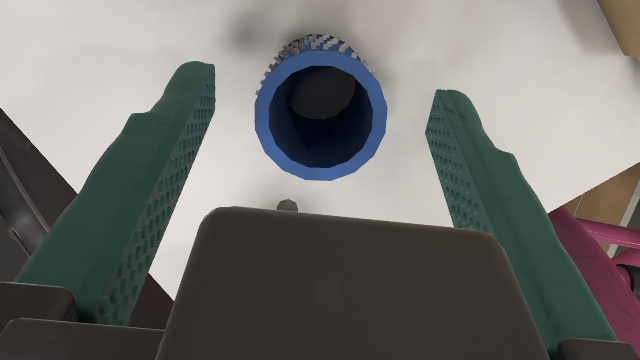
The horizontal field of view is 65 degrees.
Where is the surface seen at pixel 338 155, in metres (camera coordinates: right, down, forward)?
(0.006, -0.008, 0.155)

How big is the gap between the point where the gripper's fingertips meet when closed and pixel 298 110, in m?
0.039

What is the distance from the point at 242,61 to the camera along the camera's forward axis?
197mm

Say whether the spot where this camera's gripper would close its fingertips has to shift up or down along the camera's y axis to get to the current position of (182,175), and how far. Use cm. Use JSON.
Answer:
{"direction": "down", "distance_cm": 2.5}

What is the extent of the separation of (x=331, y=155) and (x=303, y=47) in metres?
0.034

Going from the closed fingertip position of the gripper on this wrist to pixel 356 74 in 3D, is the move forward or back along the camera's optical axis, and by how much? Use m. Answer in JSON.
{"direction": "back", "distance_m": 0.028}

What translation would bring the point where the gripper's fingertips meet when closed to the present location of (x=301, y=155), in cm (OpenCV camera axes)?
(-0.7, 1.9, -1.2)

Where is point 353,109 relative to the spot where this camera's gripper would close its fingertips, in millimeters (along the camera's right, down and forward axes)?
(11, 0, 21)

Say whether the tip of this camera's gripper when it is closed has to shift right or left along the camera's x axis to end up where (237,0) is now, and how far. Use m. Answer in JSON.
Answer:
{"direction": "left", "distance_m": 0.032}

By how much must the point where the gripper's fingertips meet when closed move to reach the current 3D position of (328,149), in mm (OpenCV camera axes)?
(2, 17, -2)

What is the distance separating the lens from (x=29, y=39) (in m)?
0.193

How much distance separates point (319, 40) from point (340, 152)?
0.117 ft

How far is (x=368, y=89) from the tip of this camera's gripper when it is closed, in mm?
29

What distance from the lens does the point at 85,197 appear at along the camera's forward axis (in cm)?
9.9

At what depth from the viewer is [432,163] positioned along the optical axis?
21.3 cm

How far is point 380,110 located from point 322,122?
6.1cm

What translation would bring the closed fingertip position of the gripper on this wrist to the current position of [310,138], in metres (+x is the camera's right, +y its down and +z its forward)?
(-0.005, 0.012, 0.011)

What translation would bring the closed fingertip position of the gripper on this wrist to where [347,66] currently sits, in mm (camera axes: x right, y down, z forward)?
(6, -4, -29)

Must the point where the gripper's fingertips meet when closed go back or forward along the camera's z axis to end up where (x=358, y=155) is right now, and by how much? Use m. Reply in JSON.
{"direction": "back", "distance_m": 0.020}

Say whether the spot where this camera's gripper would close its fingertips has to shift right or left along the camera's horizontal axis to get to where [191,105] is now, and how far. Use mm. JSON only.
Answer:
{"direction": "left", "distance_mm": 36}
